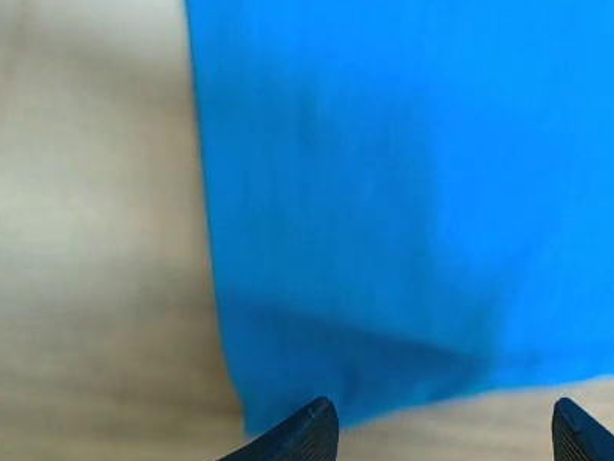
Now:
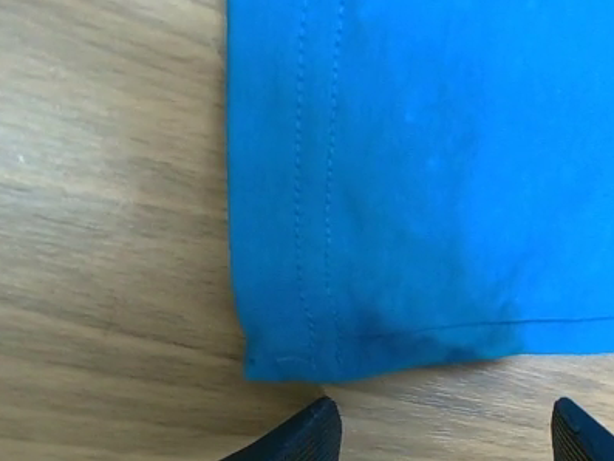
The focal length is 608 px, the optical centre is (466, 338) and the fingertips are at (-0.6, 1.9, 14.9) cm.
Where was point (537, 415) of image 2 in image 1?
[522, 443]
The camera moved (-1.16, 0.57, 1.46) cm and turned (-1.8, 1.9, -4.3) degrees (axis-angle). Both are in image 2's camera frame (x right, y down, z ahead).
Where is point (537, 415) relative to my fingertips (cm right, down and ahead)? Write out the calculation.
In image 1: (522, 443)
Lens distortion: small
Corrected for the turn = (522, 443) rotated by (1.8, -1.9, 4.3) degrees = (494, 426)
Shift in x = 494 - 537 = -43 px
Pixels from centre = 494 - 466 = 28 px
Depth = (focal length * move right - pixels from centre * move ahead) / shift = (608 * (-1.16) - 28 * 1.46) / (-43) = (-705.28 - 40.88) / (-43) = -746.16 / (-43) = 17.4 cm
Right of the camera = (x - centre x) * depth / focal length = (537 - 466) * 17.4 / 608 = 2.0 cm
Down from the camera = (y - centre y) * depth / focal length = (415 - 338) * 17.4 / 608 = 2.2 cm
From the fingertips = (right, down, depth) - fingertips = (2.0, 2.2, 17.4) - (-0.6, 1.9, 14.9) = (2.6, 0.3, 2.5) cm
Between the fingers? no
